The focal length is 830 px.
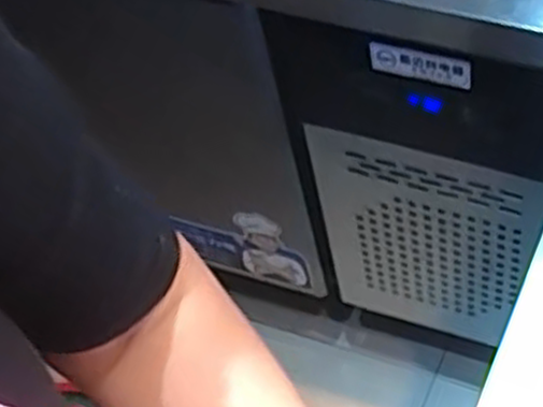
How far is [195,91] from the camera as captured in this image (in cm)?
108.6

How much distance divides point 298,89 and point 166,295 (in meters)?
0.630

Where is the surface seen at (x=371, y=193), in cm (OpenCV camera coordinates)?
(12.9, -1.3, 106.7)

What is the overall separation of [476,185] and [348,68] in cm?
20.6

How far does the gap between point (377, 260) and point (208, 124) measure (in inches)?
11.90

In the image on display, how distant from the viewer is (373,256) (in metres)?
1.185

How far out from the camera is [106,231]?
333 millimetres

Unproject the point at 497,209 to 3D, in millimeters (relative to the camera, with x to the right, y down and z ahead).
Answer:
(270, 7, 970)

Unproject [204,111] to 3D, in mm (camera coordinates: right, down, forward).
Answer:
(-81, -118, 1110)

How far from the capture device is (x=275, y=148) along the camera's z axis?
110.8 centimetres

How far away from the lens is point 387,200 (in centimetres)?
106.5

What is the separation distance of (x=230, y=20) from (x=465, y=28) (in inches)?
10.90

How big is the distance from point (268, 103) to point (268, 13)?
169 mm

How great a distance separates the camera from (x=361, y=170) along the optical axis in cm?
103.5

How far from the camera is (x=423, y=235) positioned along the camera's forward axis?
1.092 m

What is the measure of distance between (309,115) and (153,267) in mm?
670

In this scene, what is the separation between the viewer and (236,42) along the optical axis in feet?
3.150

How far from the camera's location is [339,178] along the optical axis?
3.538 ft
